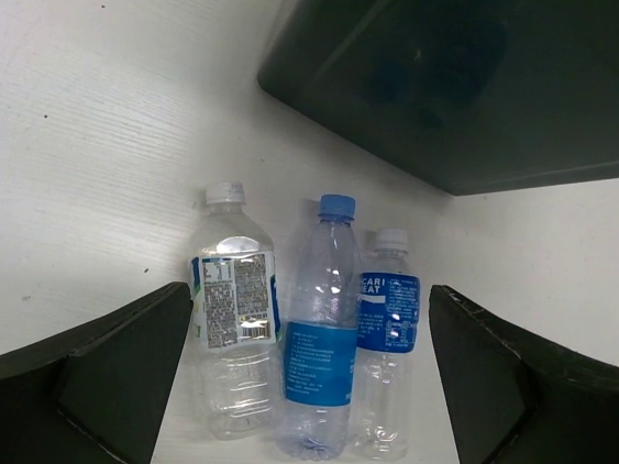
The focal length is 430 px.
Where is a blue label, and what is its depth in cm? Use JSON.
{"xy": [320, 353], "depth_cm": 35.3}
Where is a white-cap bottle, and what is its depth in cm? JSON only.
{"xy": [232, 257], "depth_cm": 32.1}
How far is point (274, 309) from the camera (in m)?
0.337
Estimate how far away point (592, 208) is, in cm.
60.3
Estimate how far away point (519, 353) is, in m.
0.086
